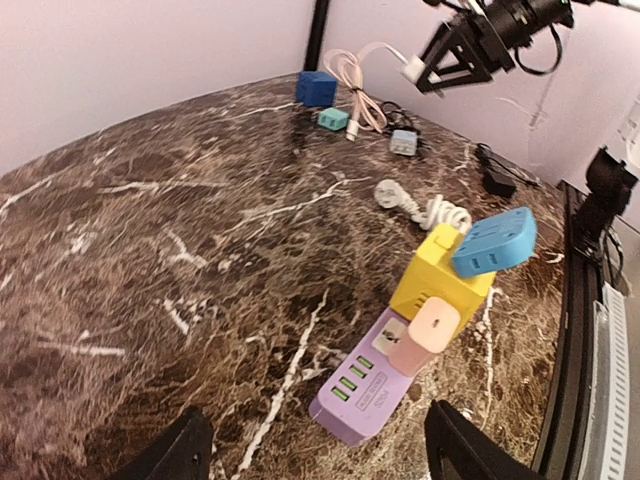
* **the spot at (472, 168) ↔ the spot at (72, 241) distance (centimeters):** 61.8
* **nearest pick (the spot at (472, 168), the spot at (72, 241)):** spot at (72, 241)
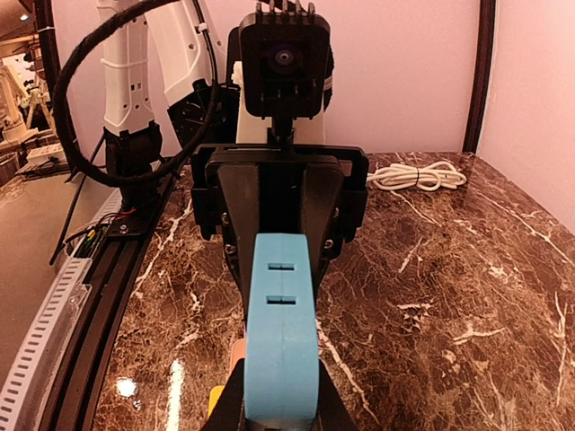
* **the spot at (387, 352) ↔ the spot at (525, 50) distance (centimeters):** 68.5
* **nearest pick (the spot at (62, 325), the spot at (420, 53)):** spot at (62, 325)
